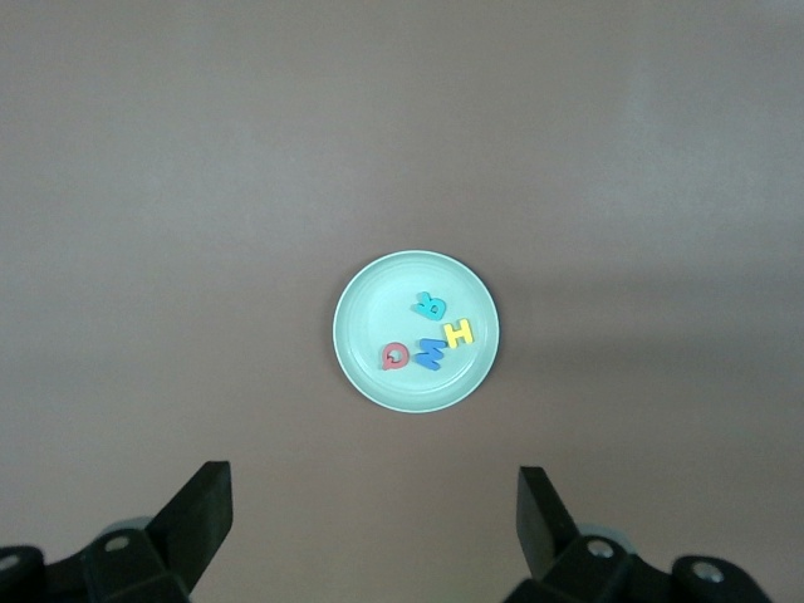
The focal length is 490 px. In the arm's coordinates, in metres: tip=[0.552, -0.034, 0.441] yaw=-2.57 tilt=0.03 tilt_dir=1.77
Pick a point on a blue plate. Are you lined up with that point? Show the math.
Blue plate: pixel (417, 323)
Where the gripper would land: (402, 315)
Offset right in the image ≈ 0.020 m
Offset up in the image ≈ -0.010 m
Image right, in the arm's axes = (cos(yaw), sin(yaw)) = (cos(-2.57), sin(-2.57)) = (-0.841, -0.541)
Image up, in the arm's axes = (-sin(yaw), cos(yaw)) = (0.541, -0.841)
Move = offset right × image right + offset up × image up = 0.020 × (-0.841, -0.541) + (-0.010) × (0.541, -0.841) = (-0.022, -0.002) m
Goal = tip + move = (0.552, -0.034) + (-0.022, -0.002) = (0.530, -0.036) m
Distance to move = √((-0.022)² + (-0.002)²) = 0.022 m
Lined up (within 0.02 m)? 0.022 ≥ 0.02, so no
